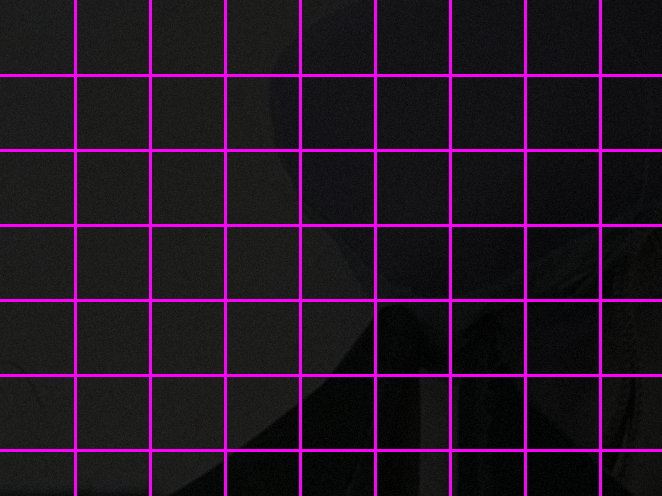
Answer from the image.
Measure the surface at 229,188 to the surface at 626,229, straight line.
~0.112 m
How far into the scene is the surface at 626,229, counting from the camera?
~0.139 m
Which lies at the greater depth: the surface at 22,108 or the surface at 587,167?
the surface at 22,108
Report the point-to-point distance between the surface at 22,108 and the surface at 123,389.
~0.091 m
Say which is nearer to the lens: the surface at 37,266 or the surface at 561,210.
the surface at 561,210
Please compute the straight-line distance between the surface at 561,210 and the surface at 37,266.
~0.138 m
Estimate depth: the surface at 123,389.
~0.206 m
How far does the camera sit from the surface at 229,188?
~0.226 m
